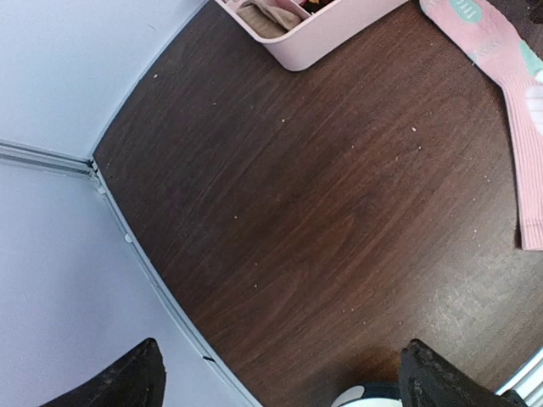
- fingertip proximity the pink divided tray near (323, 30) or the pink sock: The pink divided tray
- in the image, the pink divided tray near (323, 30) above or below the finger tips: Above
